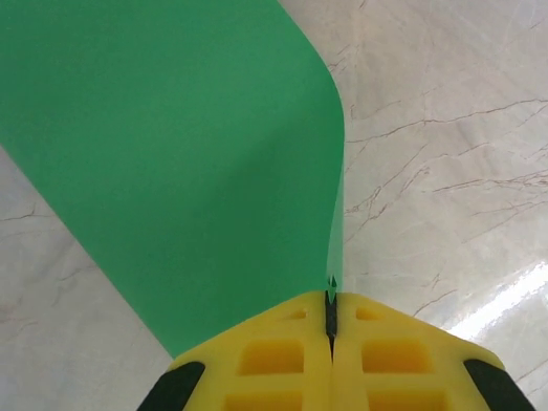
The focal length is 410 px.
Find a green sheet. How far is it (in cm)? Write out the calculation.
Location: (171, 112)
Edge pixels: (43, 194), (280, 6)
Apparent size = √((280 - 43)² + (194 - 6)²) = 303 px
Actual size ≈ 9.7 cm
Depth = focal length · actual size / apparent size = 410 · 9.7 / 303 = 13.1 cm
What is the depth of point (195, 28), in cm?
13.7
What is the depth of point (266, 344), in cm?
7.0
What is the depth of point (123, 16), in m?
0.13
